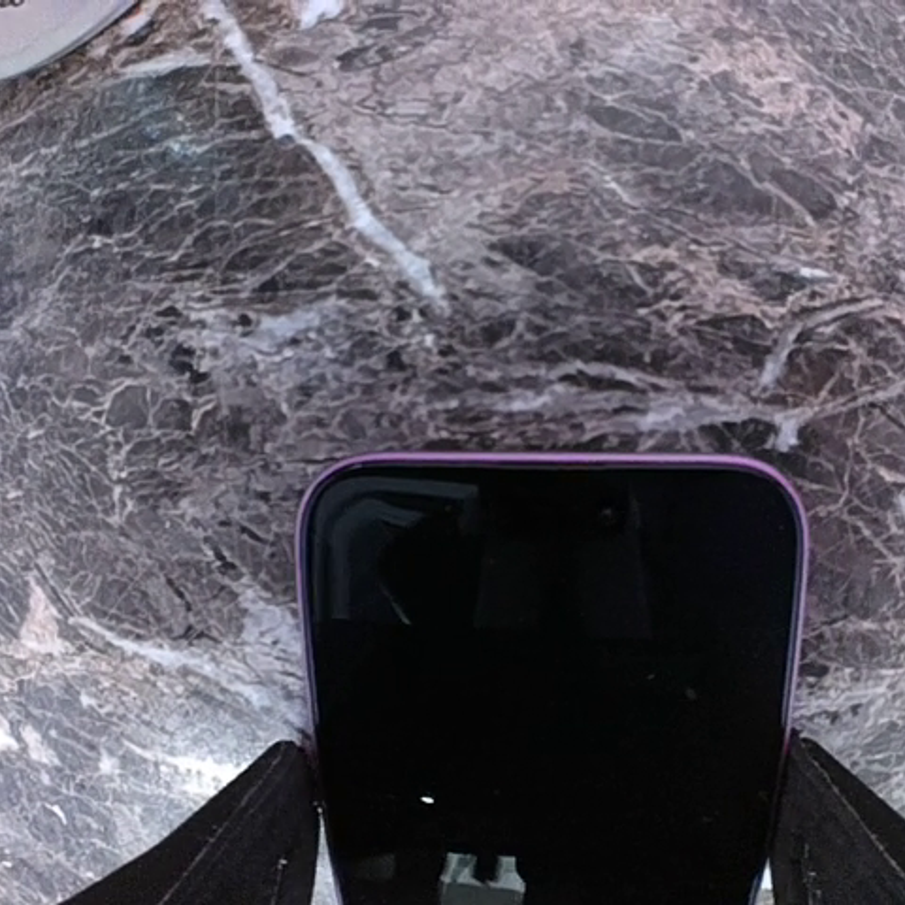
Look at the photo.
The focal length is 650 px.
**What's the fingertip-to-target distance if the target is the phone at column 549, row 681? Tell me briefly.**
That's about 0.8 inches.

